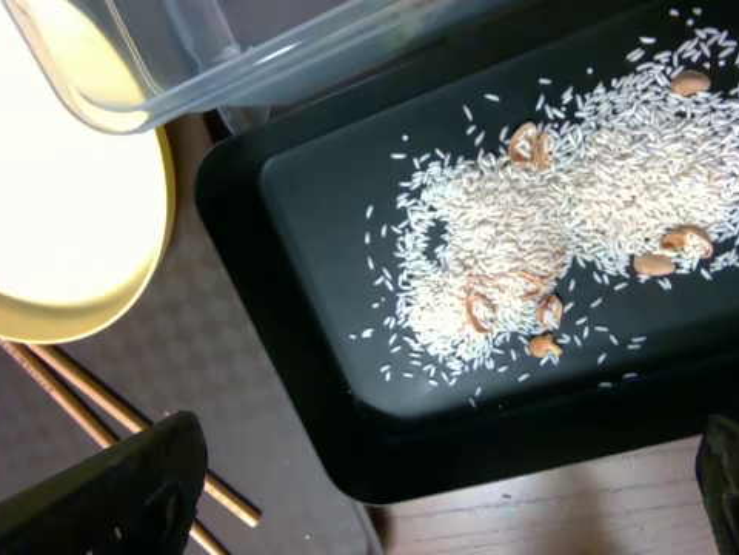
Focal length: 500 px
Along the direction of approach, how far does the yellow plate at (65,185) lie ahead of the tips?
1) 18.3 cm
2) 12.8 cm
1)
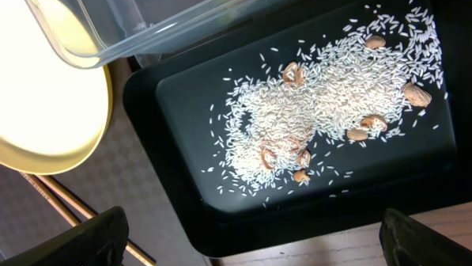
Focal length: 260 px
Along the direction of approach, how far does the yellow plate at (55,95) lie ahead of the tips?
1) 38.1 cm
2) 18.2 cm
2)
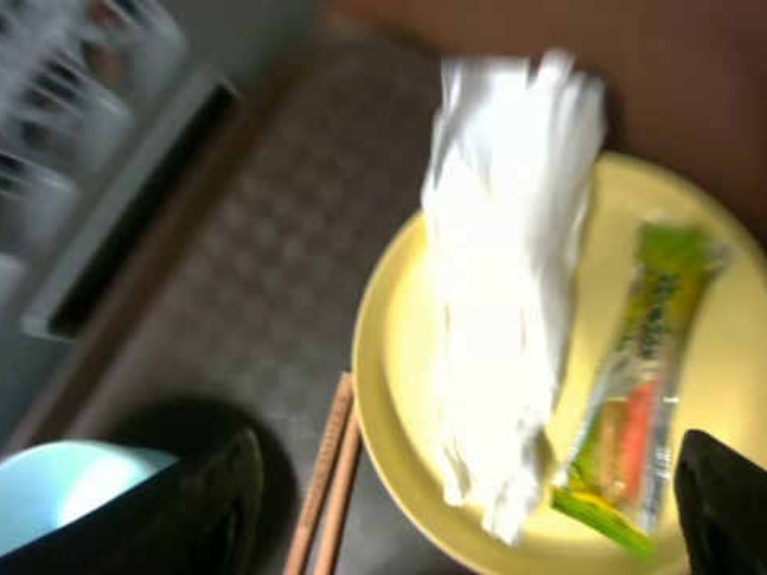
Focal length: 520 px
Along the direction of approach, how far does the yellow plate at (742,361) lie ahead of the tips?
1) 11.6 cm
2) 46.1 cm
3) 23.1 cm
1)
